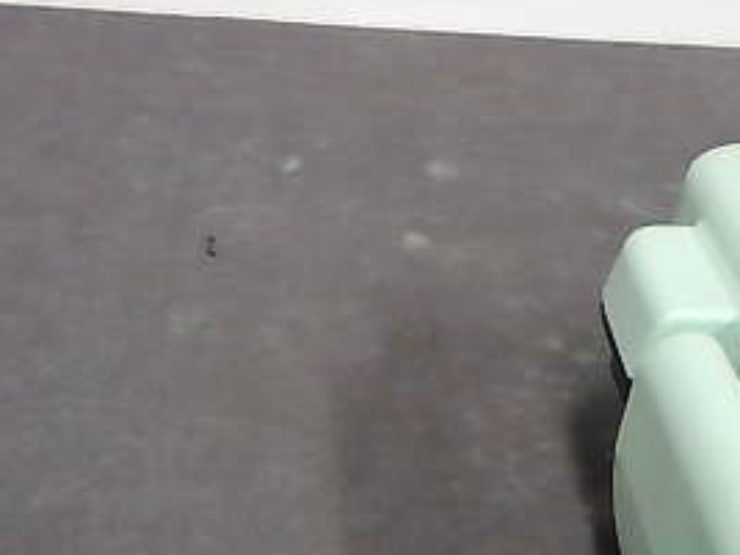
(1) Work out how far the surface at [51, 354] is from the surface at [608, 31]. Give it in cm. No need to be exact. Number only.
Solution: 44
(2) How far is the surface at [128, 335] from me, looking through this camera, in cm? No need to be exact. Number only.
Solution: 40
(3) What is the depth value of the surface at [608, 31], in cm? No need to be exact. Number only.
Solution: 72
(4) Would you say the surface at [498, 111] is behind the surface at [459, 454], depth-wise, from the camera's view?
Solution: Yes.
(5) Could you estimate how far the surface at [51, 354] is from the camera, in cm? No need to be exact. Number only.
Solution: 39
(6) Give an estimate of the distance between the surface at [498, 111] and the surface at [603, 481]. Give it in cm. No need to be exact. Number only.
Solution: 29
(7) If you measured straight from the surface at [128, 335] to the surface at [37, 498] with a ruler, what would you get, in cm? No need to be exact. Number only.
Solution: 8
(8) What's the depth to the surface at [37, 498], in cm? No need to be exact. Number only.
Solution: 33
